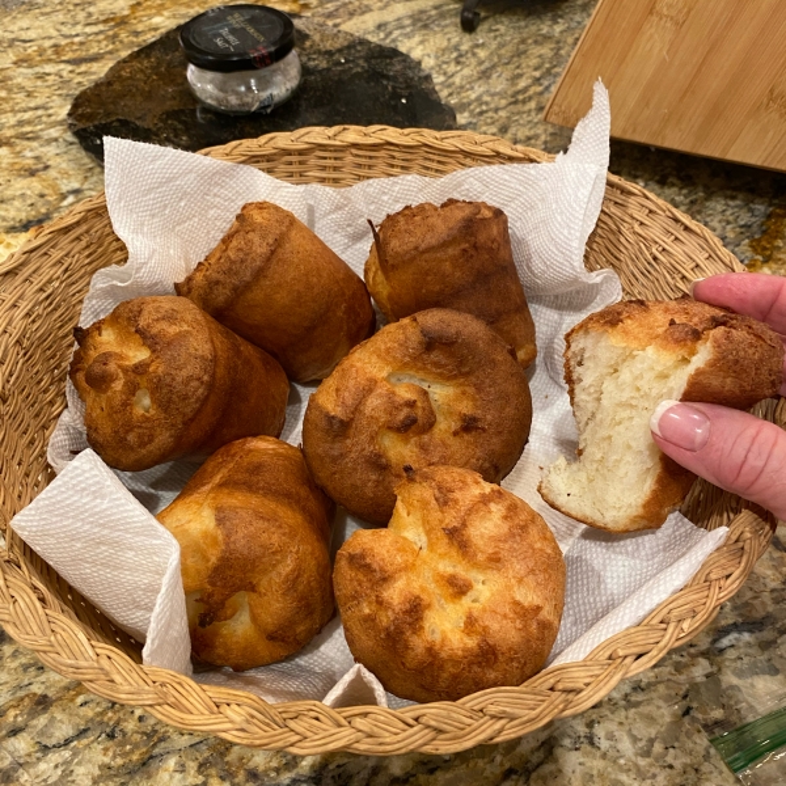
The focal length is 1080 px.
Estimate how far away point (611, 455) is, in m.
0.350
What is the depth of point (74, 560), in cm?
33.1
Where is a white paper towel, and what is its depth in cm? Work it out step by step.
Pixel: (186, 231)
Opposite edges: (50, 446), (616, 299)
Size in the image = sqrt((616 - 50)^2 + (446 - 299)^2) = 585 px
Actual size: about 22.0 cm
Distance = focal length * actual size / size in the image = 1080 * 22.0 / 585 = 40.6 cm
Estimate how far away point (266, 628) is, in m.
0.334
